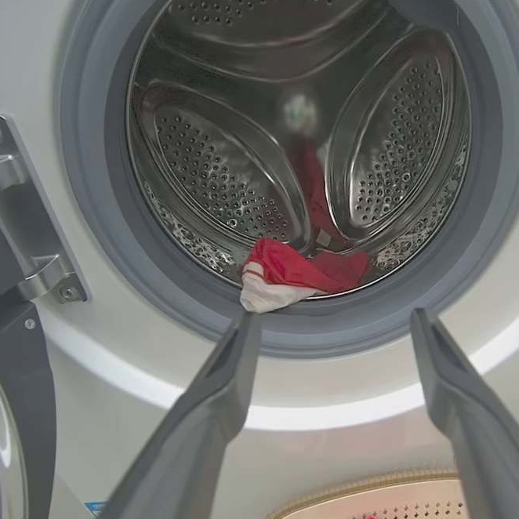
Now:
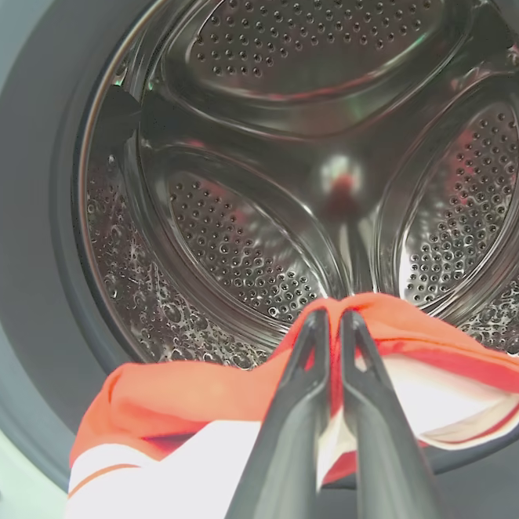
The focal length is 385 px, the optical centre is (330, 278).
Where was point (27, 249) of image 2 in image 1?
[117, 139]
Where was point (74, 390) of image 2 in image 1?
[141, 229]
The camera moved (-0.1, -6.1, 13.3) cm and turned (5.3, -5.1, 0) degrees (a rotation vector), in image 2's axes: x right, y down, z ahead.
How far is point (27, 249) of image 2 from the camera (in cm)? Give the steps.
Match in image 1: (117, 139)
Lens distortion: too large to triangulate
Depth ≈ 15.5 cm
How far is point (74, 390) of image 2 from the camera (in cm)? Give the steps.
Match in image 1: (141, 229)
Lens distortion: too large to triangulate
Depth ≈ 17.3 cm
